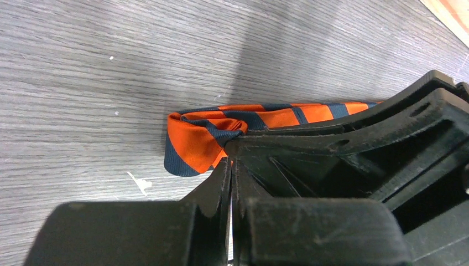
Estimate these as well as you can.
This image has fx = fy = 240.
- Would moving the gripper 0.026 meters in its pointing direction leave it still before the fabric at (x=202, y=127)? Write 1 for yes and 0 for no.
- 0
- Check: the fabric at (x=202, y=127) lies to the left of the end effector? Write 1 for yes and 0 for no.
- 1
